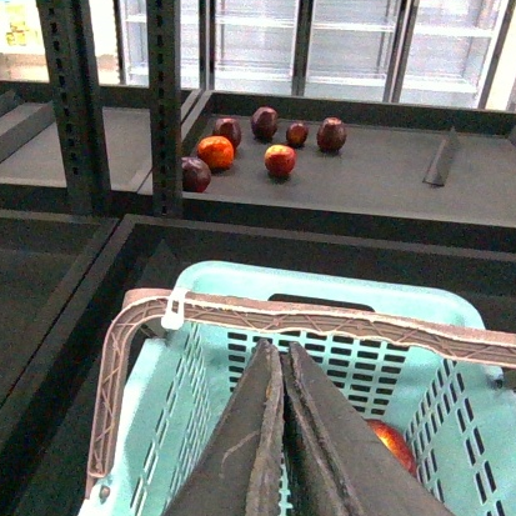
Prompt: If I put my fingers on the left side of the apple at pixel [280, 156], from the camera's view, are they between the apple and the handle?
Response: no

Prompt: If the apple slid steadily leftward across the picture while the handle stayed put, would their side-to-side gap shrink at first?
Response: no

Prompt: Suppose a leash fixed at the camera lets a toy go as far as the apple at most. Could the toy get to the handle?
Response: yes

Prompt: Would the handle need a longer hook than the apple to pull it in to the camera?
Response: no

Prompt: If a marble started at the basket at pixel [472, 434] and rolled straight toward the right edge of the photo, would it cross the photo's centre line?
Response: no

